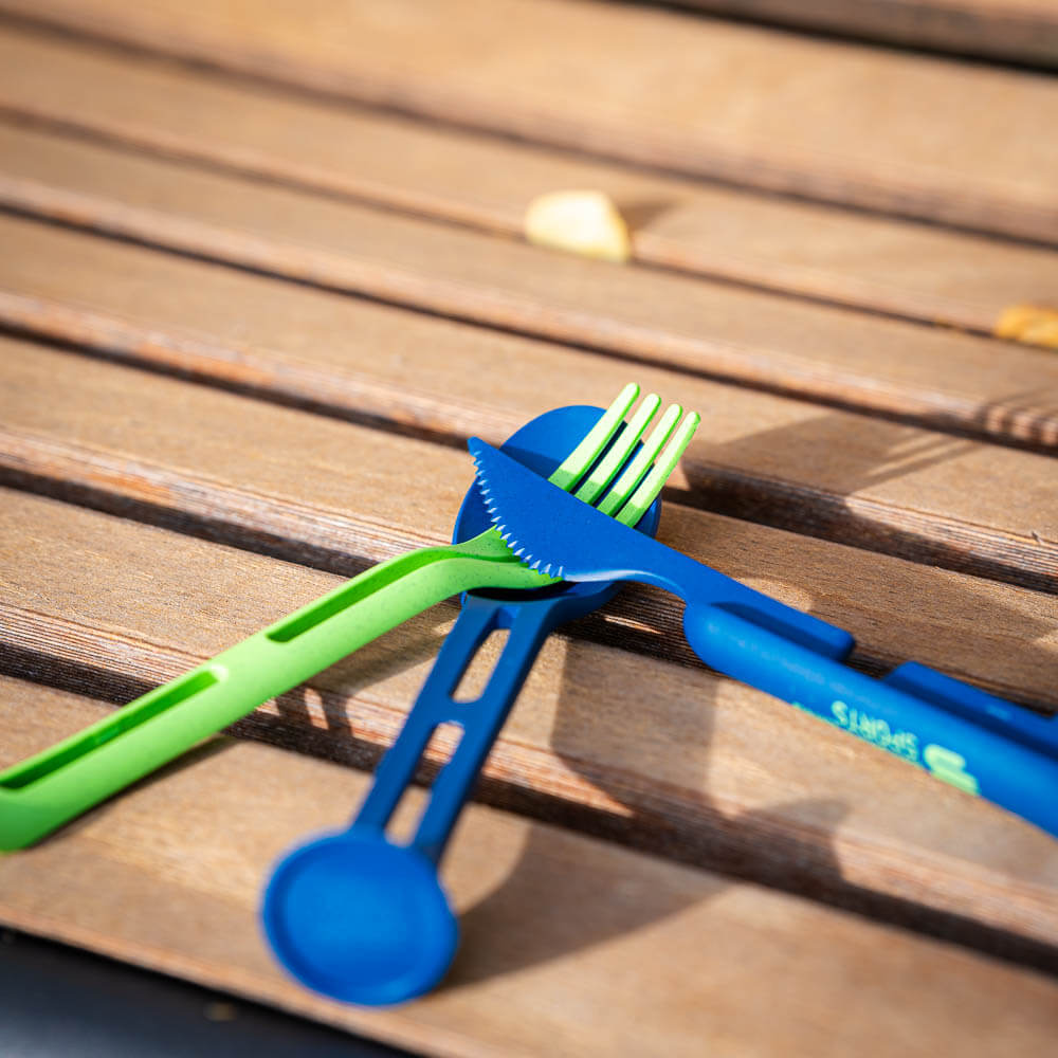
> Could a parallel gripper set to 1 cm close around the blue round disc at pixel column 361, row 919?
No.
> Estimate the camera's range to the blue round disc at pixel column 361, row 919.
Along the camera's viewing axis, the blue round disc at pixel column 361, row 919 is 29.5 cm out.
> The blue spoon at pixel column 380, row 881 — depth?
The blue spoon at pixel column 380, row 881 is at a depth of 29.2 cm.
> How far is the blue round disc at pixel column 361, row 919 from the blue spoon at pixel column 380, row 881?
As the crow flies, the blue round disc at pixel column 361, row 919 to the blue spoon at pixel column 380, row 881 is 0.9 cm.
